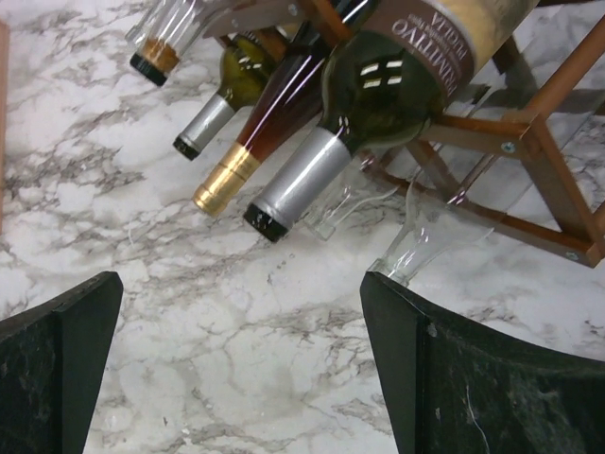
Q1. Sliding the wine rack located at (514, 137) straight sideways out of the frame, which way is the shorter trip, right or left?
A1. right

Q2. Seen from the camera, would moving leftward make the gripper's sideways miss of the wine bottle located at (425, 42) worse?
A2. yes

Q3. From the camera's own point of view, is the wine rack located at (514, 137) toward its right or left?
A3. right

